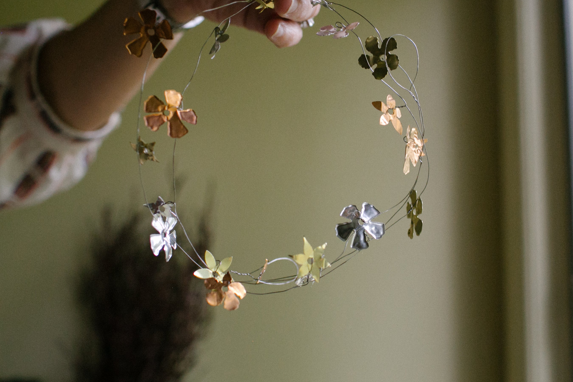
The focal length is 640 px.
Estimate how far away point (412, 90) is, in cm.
60.1
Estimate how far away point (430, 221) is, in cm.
60.6
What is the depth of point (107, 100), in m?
0.605
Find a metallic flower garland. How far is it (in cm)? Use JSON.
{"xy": [355, 218], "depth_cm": 40.4}
